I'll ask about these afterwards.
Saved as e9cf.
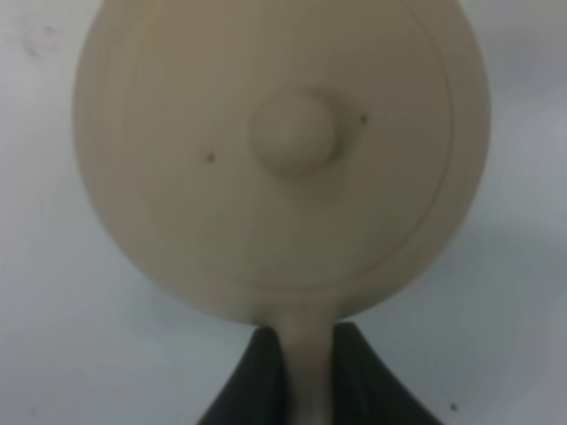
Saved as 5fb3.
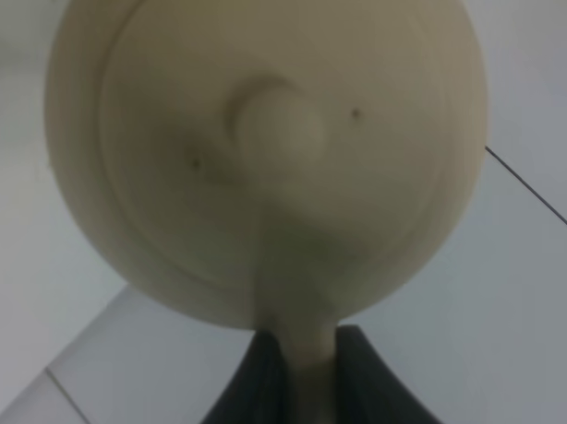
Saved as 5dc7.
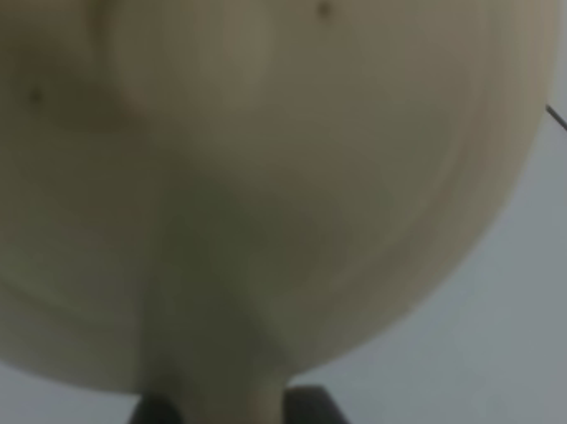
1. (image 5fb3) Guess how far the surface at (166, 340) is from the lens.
51.8cm.
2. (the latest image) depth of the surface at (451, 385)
47.2cm.
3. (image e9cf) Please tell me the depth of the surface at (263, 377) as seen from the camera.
9.3cm.
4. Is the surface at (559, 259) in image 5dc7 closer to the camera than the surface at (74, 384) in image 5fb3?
Yes.
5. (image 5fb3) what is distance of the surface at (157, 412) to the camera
52.0cm.
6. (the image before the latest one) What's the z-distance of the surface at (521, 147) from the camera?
42.4cm.
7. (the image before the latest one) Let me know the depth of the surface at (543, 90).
41.7cm.
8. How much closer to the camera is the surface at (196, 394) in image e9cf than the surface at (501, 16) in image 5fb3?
22.8cm.
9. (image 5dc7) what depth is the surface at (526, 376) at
47.0cm.
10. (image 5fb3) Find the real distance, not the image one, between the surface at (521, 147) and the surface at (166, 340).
34.7cm.
